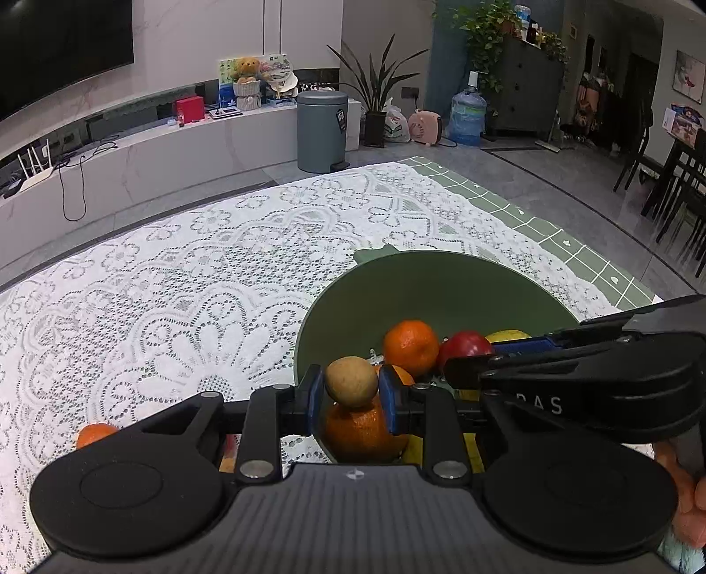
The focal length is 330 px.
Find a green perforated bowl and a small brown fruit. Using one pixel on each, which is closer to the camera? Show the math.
Green perforated bowl: pixel (441, 282), depth ≈ 25.6 cm
Small brown fruit: pixel (352, 380), depth ≈ 14.8 cm
Compare the depths: 14.8 < 25.6
Closer to the camera: small brown fruit
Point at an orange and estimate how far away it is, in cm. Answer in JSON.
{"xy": [359, 430], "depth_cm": 15.5}
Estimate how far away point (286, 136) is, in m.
1.563
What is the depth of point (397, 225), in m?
0.432
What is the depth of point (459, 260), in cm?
24.8
